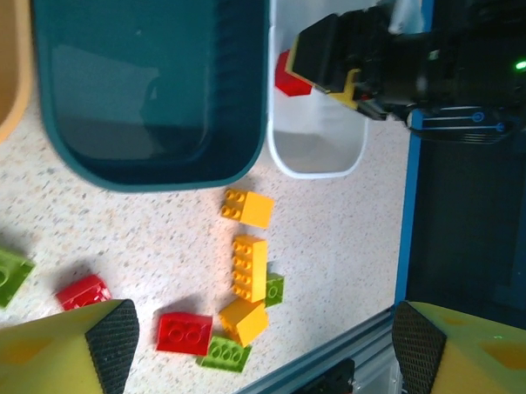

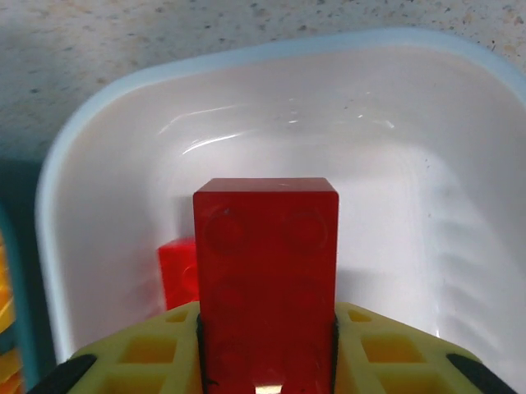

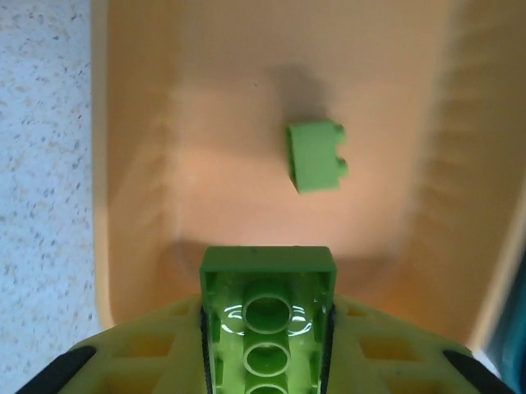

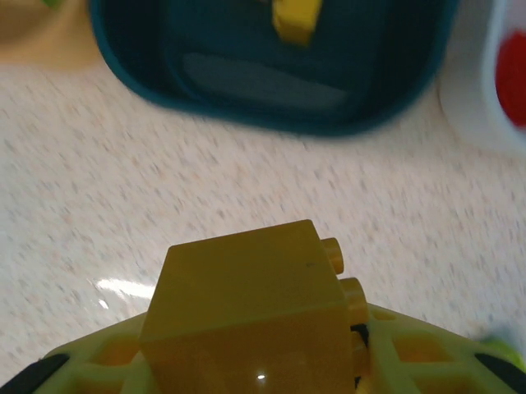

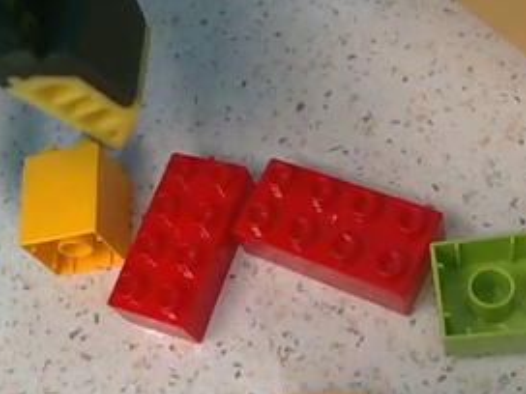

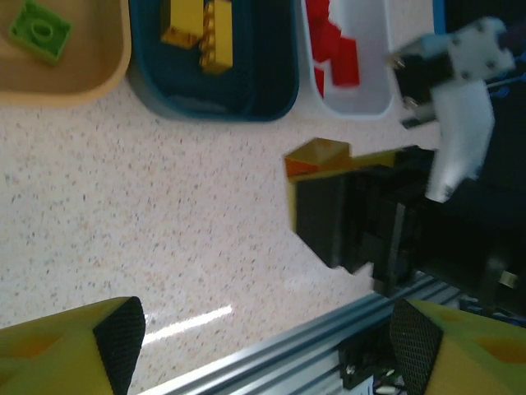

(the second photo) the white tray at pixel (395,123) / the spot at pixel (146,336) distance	0.132 meters
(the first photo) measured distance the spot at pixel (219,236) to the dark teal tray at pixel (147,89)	0.156 meters
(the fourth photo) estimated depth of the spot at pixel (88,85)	0.214 meters
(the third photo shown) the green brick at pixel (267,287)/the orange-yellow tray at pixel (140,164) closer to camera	the green brick
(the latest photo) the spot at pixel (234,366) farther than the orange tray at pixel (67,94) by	0.149 meters
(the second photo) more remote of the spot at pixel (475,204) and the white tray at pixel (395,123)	the white tray at pixel (395,123)
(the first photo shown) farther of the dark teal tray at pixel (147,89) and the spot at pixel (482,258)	the spot at pixel (482,258)
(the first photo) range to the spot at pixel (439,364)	0.071 meters
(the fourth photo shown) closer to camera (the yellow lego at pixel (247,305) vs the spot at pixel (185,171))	the yellow lego at pixel (247,305)
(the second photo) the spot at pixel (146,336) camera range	0.070 meters
